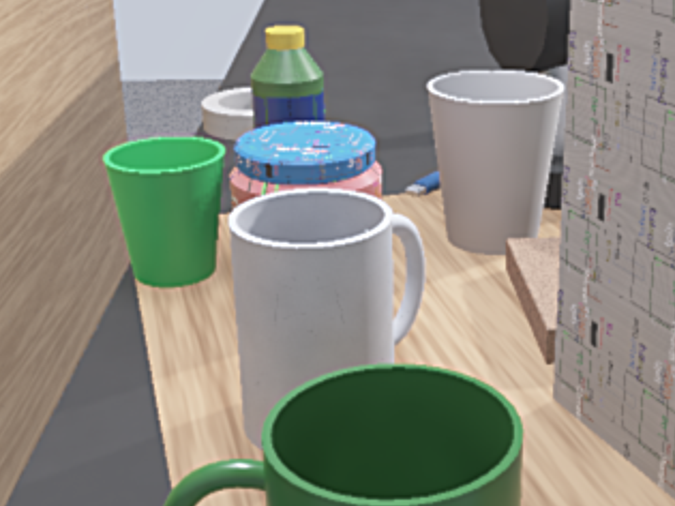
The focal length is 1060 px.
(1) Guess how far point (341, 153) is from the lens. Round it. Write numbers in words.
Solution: Sixty centimetres
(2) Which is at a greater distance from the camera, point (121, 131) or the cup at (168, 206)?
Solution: Point (121, 131)
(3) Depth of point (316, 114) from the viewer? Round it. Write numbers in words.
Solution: Eighty-five centimetres
